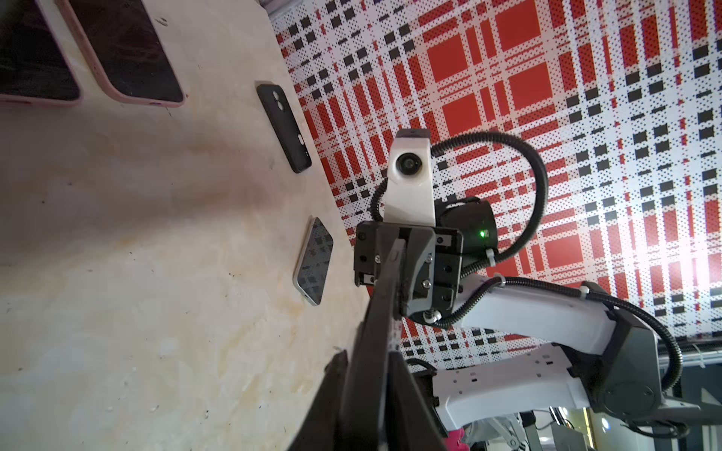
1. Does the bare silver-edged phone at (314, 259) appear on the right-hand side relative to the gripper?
nope
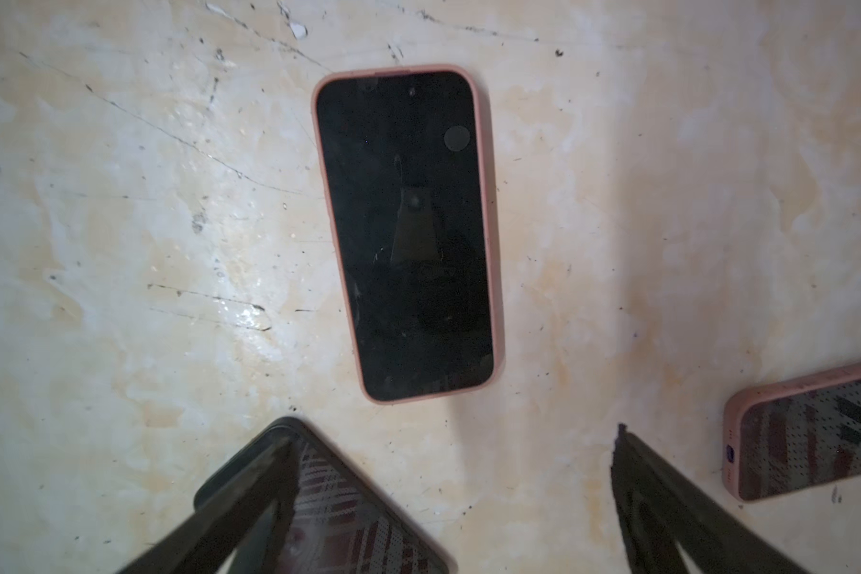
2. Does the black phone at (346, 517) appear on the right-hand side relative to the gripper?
nope
